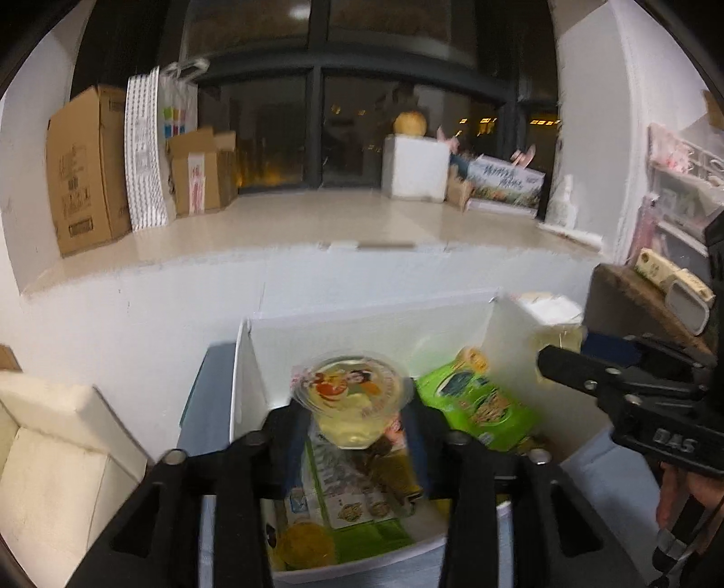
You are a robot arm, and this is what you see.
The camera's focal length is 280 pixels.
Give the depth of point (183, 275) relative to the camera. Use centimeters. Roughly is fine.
35cm
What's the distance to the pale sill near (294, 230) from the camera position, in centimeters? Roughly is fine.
44cm
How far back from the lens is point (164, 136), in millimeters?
452mm
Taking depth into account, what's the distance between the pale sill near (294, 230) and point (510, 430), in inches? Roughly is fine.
16in
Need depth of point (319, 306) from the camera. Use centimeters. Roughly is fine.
42cm
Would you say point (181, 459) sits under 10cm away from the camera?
yes
